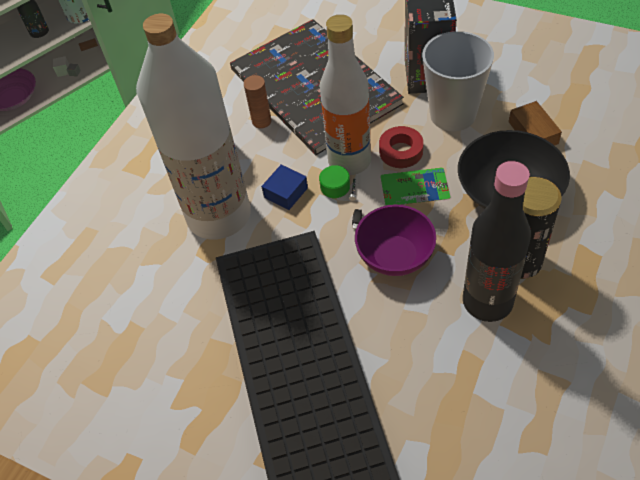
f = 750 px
Looking through the camera, the point at (328, 136) is about 97.2 centimetres away.
The distance of the cylinder at pixel (334, 181) from the bowl at pixel (395, 239) is about 11.4 centimetres.
The distance from the point at (613, 349) to the bottle at pixel (345, 100) is 42.1 centimetres.
The estimated depth of the point at (114, 442) from the camera is 82.4 centimetres.
The estimated depth of the card at pixel (415, 186) from the camera is 99.5 centimetres.
